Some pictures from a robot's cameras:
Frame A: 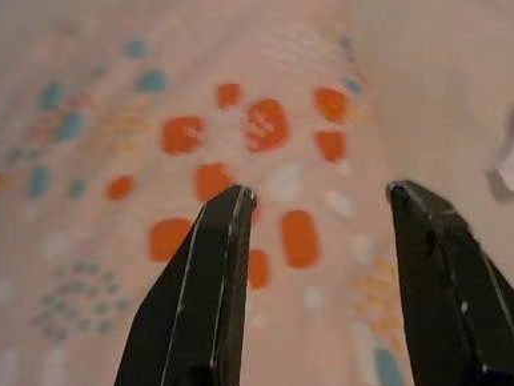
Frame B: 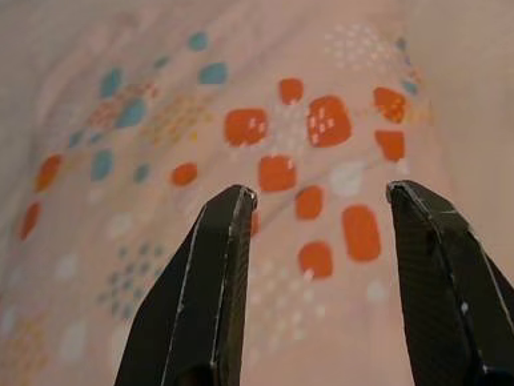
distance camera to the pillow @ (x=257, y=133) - 38.5 centimeters
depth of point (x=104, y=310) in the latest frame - 34.4 centimeters
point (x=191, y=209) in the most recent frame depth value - 36.2 centimeters
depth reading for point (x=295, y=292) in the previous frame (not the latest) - 32.0 centimeters
